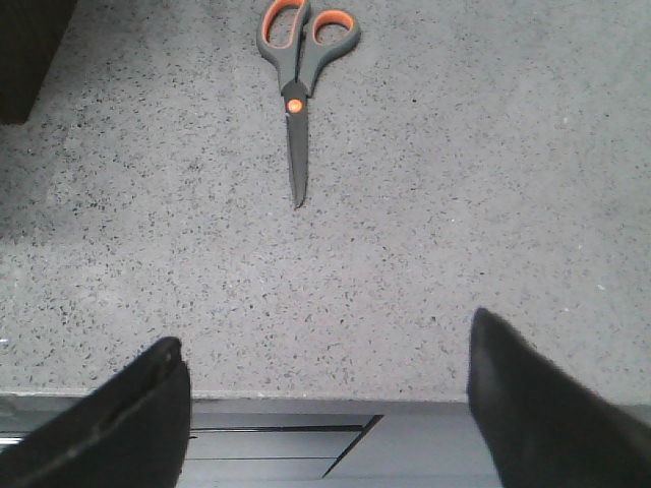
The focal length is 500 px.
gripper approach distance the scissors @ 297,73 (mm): 290
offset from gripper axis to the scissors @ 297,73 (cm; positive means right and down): -2.4, -5.0
